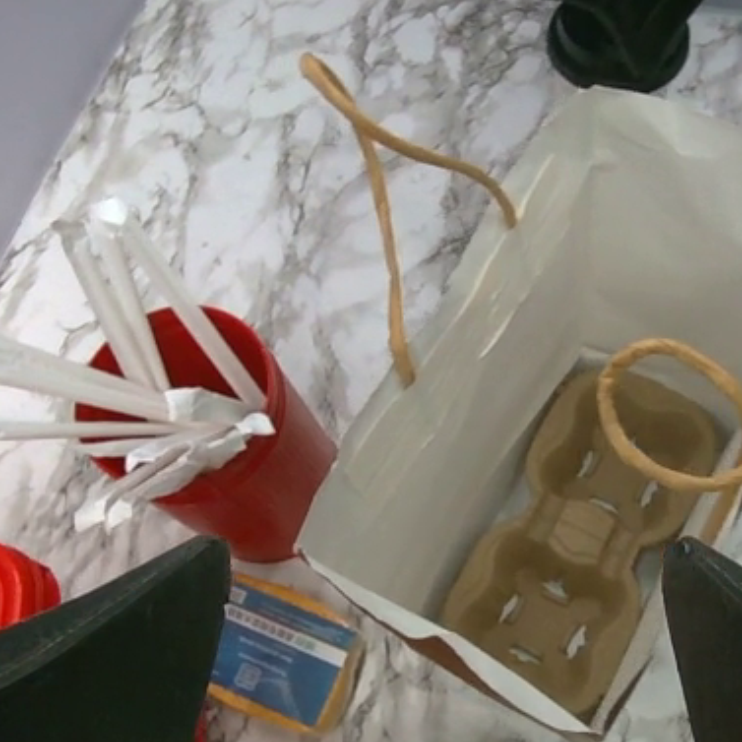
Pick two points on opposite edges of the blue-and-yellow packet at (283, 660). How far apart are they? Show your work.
True size ≈ 7.5 cm
Opposite edges: (264, 718), (305, 595)
Apparent size = √((305 − 264)² + (718 − 595)²) = 130 px
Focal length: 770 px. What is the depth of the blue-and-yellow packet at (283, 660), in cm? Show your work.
Distance = focal length × true size / apparent size = 770 × 7.5 / 130 = 44.4 cm
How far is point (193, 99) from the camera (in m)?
0.67
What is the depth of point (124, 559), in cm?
52.7
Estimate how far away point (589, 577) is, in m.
0.46
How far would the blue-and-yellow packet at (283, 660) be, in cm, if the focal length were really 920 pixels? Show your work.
Distance = focal length × true size / apparent size = 920 × 7.5 / 130 = 53.1 cm
